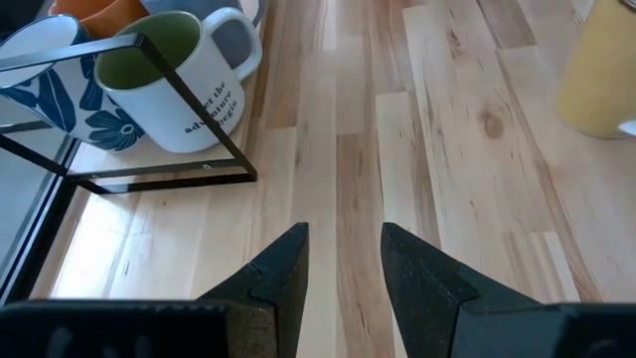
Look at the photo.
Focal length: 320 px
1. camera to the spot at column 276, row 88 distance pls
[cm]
about 39.6 cm
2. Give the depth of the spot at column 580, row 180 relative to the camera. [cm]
about 26.5 cm
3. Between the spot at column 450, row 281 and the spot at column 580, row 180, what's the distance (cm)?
about 27.6 cm
